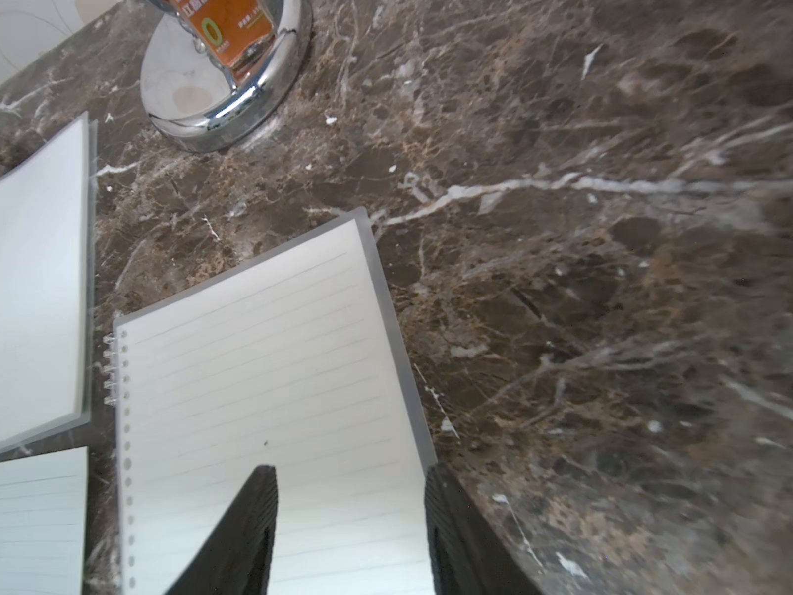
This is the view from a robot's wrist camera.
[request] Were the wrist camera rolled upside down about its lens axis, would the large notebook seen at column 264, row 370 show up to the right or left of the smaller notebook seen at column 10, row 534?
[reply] left
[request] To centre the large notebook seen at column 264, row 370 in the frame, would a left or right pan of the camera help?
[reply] left
